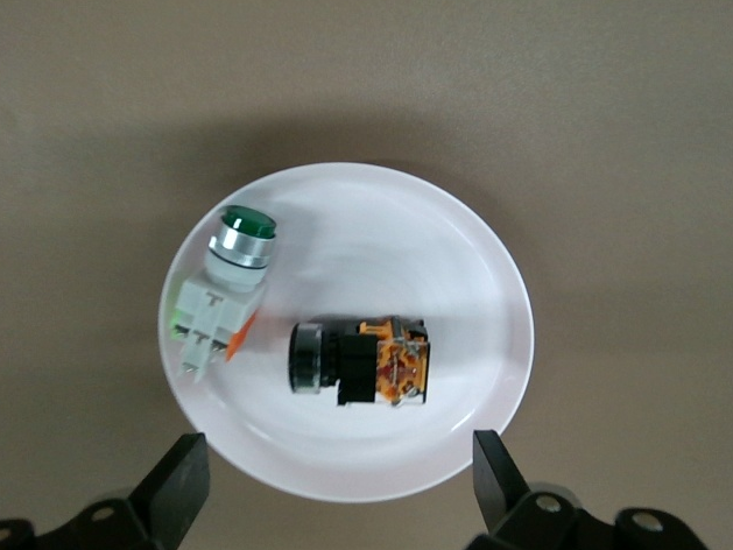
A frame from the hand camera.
<question>From this vantage point, how far off is the surface at (x=524, y=174)? Answer in centimeters. Answer in JSON.</question>
<answer>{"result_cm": 21.1}</answer>
<question>In terms of distance from the camera, by what margin does the surface at (x=255, y=466) exceed the surface at (x=128, y=63)? Answer in centimeters. Answer in JSON.</question>
<answer>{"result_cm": 4.7}</answer>
<question>The surface at (x=42, y=216) or the surface at (x=47, y=472), farther from camera? Answer in JSON.</question>
<answer>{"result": "surface at (x=47, y=472)"}</answer>
<question>From this vantage point, how far off is the surface at (x=372, y=181)? Answer in centimeters. Answer in JSON.</question>
<answer>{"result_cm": 20.8}</answer>
<question>Looking at this photo, what's the depth of the surface at (x=139, y=157)? Answer in centimeters. Answer in JSON.</question>
<answer>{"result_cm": 21.7}</answer>
<question>How long would a straight line from the surface at (x=47, y=472) to the surface at (x=372, y=181) be? Answer in centimeters. Answer in JSON.</question>
<answer>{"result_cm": 26.8}</answer>
